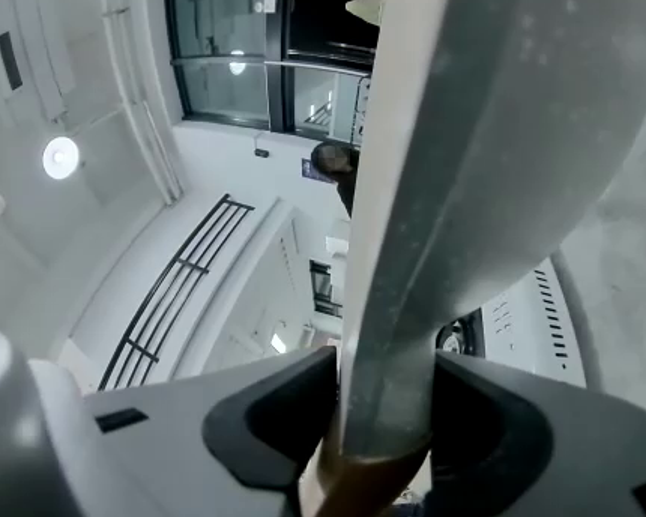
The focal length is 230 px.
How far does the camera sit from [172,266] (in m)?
3.076

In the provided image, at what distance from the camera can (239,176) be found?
3357 mm

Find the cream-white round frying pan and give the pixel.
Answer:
[523,56]

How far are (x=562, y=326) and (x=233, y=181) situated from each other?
3.928 meters

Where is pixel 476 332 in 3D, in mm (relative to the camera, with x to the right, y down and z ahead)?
(220, 115, 276)

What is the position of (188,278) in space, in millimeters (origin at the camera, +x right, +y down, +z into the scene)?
(-1835, 285, 3012)

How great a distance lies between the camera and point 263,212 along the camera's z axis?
340.6 centimetres

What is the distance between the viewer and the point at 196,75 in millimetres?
2664

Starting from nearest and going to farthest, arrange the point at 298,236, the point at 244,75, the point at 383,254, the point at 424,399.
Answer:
1. the point at 383,254
2. the point at 424,399
3. the point at 244,75
4. the point at 298,236

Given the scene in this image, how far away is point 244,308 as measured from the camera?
3.120 m

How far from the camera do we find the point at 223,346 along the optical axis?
280.0 cm

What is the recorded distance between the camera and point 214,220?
350.0 cm

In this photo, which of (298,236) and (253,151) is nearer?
(253,151)

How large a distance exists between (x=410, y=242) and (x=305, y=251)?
4.178 metres

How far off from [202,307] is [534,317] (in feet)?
10.035

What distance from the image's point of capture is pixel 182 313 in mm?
2705

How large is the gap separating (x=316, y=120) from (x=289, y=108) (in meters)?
0.384

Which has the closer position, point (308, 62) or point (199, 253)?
point (308, 62)
